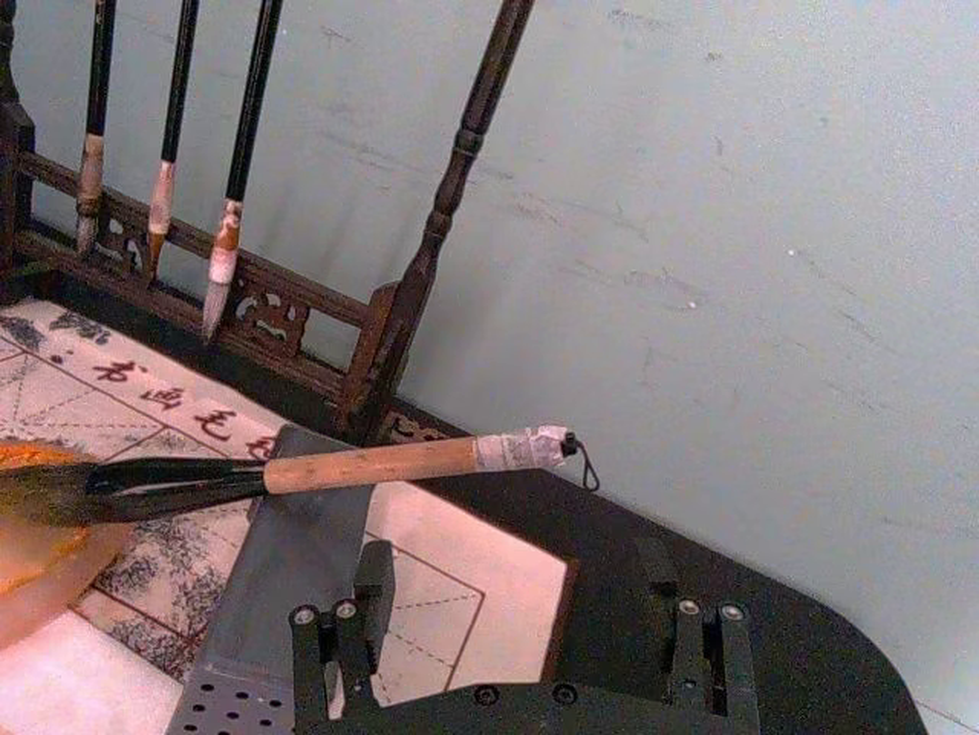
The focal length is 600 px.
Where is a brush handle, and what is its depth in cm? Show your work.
Location: (531, 447)
Opposite edges: (265, 481), (563, 444)
Size in the image = √((563 − 265)² + (481 − 444)²) = 300 px
Actual size ≈ 11.2 cm
Depth = focal length × actual size / size in the image = 600 × 11.2 / 300 = 22.4 cm
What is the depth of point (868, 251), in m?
0.346
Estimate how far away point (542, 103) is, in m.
0.368
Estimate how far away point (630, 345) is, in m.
0.406
